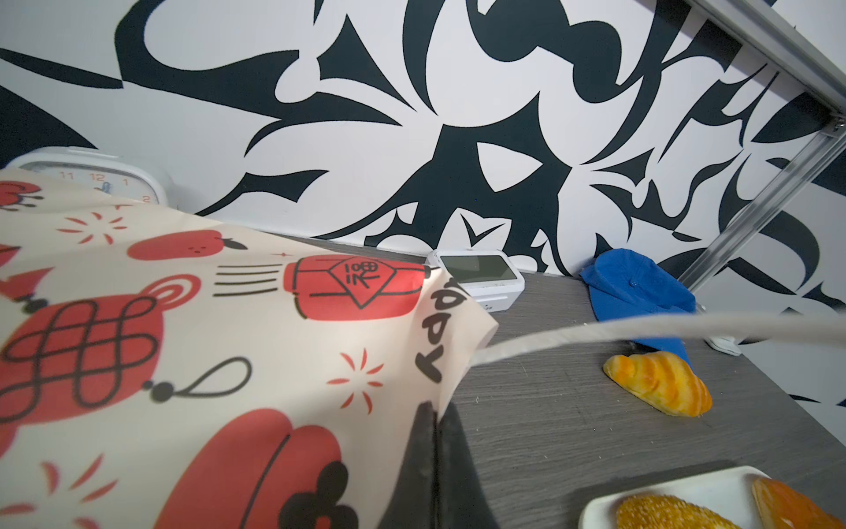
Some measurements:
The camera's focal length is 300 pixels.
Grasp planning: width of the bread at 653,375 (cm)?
6.9 centimeters

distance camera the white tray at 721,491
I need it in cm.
30.9 centimeters

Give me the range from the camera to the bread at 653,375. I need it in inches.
14.4 inches

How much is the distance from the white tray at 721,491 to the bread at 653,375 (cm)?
11.2 centimeters

